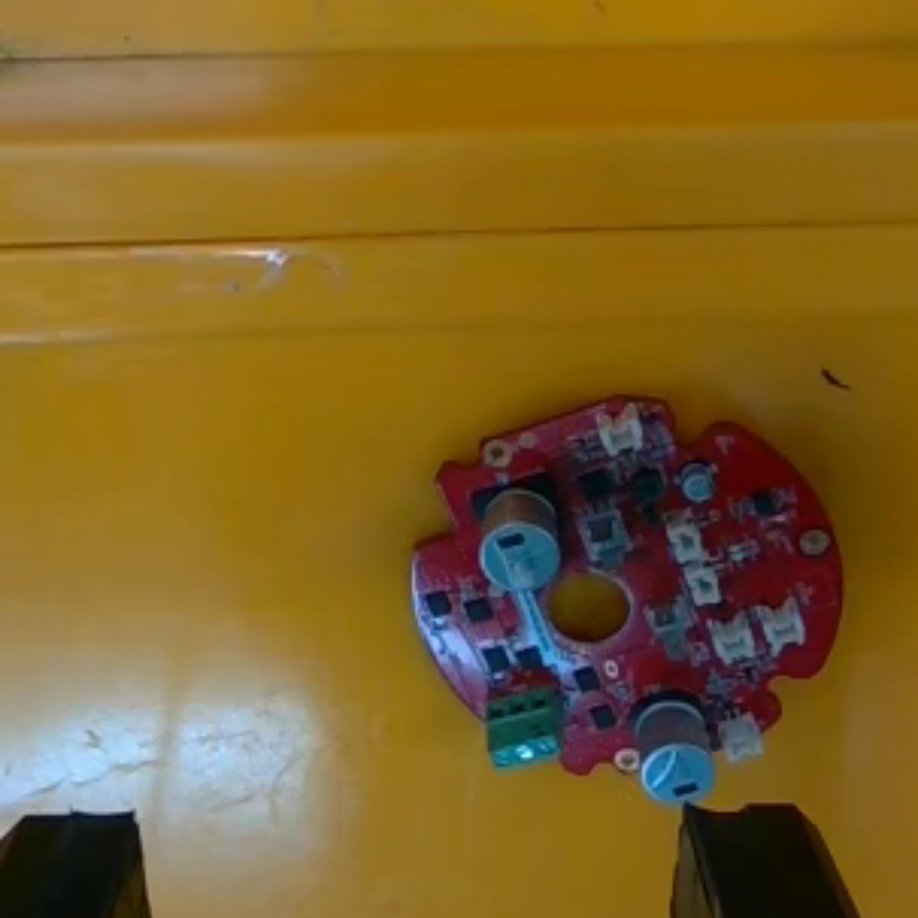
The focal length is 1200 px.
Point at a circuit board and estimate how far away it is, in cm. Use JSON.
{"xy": [707, 574], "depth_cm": 25.2}
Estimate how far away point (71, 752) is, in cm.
27.2
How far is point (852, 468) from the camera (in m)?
0.259
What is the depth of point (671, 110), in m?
0.183
